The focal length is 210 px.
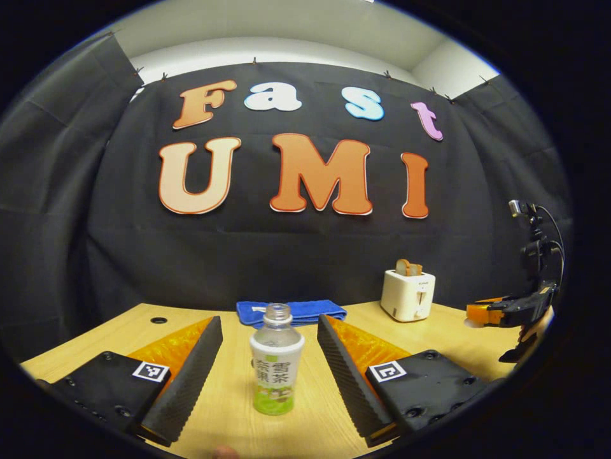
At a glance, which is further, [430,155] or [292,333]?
[430,155]

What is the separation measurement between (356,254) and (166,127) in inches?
38.72

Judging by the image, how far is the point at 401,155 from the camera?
781 mm

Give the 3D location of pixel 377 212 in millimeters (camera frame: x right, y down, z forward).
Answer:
(279, -73, 751)

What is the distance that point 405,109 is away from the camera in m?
0.815

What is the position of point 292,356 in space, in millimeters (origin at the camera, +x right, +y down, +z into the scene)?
(-7, 152, 178)

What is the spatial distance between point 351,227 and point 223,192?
472mm

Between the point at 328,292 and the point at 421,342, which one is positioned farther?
the point at 328,292

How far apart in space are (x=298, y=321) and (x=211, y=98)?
1059 mm

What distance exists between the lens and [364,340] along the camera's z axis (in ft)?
0.336

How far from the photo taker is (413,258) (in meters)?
0.796

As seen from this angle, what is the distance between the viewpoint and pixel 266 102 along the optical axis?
70.1 cm

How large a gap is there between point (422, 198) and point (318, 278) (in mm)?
595

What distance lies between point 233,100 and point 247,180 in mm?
456

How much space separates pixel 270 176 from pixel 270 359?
61.9 centimetres

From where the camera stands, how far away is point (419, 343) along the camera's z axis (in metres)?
0.353

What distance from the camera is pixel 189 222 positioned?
60.8cm

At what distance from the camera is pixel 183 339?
8.6 centimetres

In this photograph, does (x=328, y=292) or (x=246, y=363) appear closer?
(x=246, y=363)

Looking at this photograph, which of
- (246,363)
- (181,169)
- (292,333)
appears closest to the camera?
(292,333)

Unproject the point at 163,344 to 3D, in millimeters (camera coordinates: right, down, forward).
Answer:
(-75, 74, 75)

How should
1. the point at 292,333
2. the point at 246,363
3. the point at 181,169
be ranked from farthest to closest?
1. the point at 181,169
2. the point at 246,363
3. the point at 292,333

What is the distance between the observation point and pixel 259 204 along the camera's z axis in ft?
2.152
